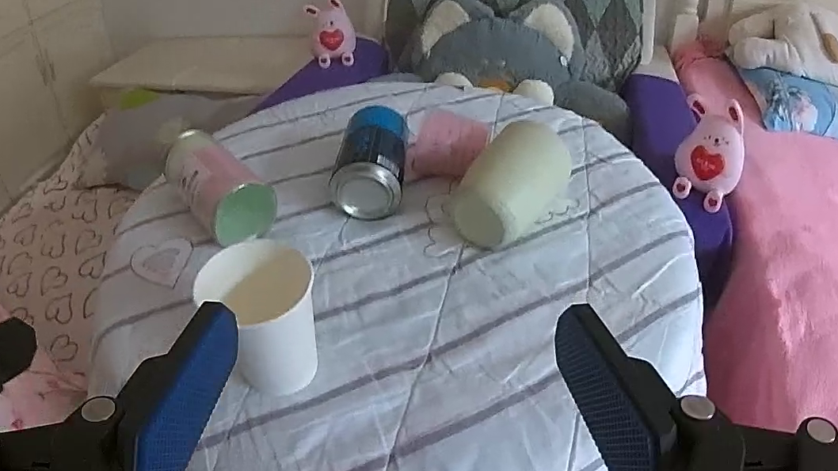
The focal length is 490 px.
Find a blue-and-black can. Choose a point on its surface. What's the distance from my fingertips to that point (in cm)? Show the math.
Where the fingertips would meet: at (399, 318), depth ≈ 12.9 cm
Blue-and-black can: at (365, 185), depth ≈ 41.9 cm
Ahead = object depth - fingertip depth = 41.9 - 12.9 = 29.0 cm
Right of the fingertips ≈ -2.7 cm
Down from the fingertips ≈ -3.4 cm
Total distance = √(ahead² + right² + down²) = √(29.0² + (-2.7)² + (-3.4)²) = 29.3 cm
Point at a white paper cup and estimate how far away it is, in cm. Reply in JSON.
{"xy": [260, 278], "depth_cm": 29.1}
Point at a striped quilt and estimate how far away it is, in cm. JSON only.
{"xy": [436, 453], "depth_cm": 25.3}
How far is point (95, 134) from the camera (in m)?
1.426
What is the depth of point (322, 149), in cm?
54.1
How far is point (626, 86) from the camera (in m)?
1.008
